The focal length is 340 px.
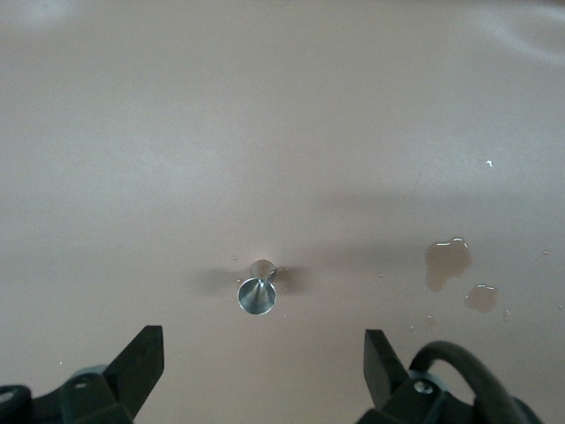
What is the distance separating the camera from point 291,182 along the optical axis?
531 millimetres

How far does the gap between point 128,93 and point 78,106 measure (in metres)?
0.080

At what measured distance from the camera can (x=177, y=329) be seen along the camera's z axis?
1.815 ft

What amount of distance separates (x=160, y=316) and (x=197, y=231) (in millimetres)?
153

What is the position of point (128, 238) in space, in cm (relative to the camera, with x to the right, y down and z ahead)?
(-24.7, 3.7, 53.7)

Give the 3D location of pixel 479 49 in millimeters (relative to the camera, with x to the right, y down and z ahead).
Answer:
(295, -252, 514)

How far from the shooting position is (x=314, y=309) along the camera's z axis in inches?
21.77

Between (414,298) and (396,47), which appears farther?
(414,298)

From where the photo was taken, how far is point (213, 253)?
54.1cm

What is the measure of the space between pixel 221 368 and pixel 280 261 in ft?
0.670

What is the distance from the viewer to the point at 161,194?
0.530 m

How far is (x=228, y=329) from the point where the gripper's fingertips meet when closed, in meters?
0.417

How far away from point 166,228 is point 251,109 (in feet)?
0.740

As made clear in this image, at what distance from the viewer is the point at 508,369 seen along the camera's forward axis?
0.568 metres

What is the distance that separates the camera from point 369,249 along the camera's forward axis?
1.786 feet

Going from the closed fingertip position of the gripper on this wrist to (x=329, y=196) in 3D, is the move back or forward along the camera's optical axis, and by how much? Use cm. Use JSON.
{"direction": "forward", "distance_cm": 37.1}

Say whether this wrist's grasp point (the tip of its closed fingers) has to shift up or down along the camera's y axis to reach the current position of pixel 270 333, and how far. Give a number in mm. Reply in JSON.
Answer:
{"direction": "down", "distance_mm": 129}

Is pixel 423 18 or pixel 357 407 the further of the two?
pixel 357 407

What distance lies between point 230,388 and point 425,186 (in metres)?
0.455

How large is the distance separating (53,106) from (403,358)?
0.680 m

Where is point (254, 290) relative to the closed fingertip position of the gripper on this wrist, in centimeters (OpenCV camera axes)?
(-2.9, 3.3, 27.5)

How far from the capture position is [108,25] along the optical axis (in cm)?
50.4

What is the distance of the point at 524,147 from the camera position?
0.531 meters

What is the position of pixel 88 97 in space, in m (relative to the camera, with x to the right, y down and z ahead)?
(-0.298, -0.179, 0.514)

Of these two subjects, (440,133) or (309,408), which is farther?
(309,408)
